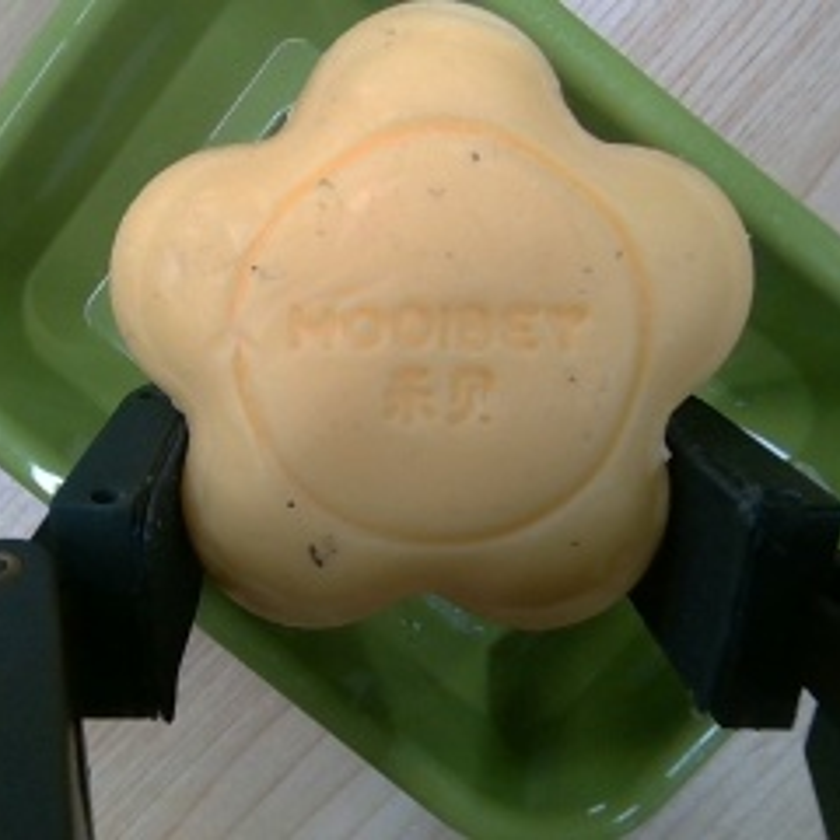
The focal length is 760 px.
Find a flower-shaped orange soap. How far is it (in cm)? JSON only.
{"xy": [435, 285], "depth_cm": 5.8}
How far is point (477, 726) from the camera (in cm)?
11.3
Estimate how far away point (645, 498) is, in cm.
6.8
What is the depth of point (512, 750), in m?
0.111
